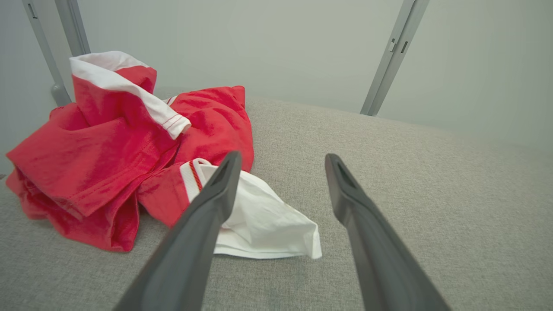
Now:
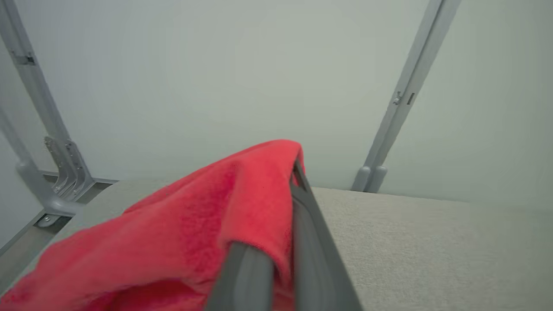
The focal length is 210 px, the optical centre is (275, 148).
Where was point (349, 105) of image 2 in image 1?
[350, 50]
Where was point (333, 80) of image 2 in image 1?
[336, 25]
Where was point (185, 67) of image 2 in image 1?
[208, 7]
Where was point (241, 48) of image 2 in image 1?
out of view
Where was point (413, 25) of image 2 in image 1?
out of view
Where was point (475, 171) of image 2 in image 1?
[462, 124]
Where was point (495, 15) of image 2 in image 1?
out of view
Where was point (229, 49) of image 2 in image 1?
out of view
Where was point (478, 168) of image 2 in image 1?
[465, 121]
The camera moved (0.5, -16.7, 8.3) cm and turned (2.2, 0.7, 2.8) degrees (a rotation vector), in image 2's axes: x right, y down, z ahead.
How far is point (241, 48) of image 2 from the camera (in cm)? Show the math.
In image 1: out of view, so can't triangulate
Depth ~ 48.5 cm
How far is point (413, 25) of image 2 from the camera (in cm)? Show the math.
In image 1: out of view, so can't triangulate
Depth ~ 44.8 cm
